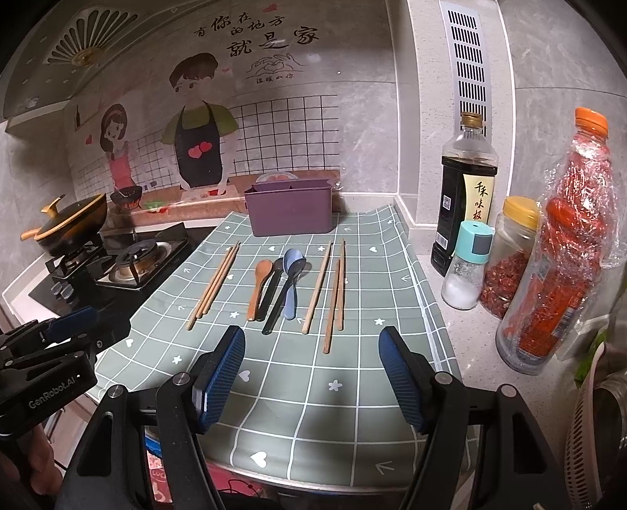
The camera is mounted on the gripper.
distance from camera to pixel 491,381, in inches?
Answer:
around 7.6 in
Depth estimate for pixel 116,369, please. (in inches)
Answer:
around 8.8 in
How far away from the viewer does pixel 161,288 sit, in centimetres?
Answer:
around 37.8 cm
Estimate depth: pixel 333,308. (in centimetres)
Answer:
around 32.8 cm
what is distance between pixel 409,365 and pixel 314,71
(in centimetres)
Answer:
around 61.9 cm
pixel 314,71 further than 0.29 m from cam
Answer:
yes
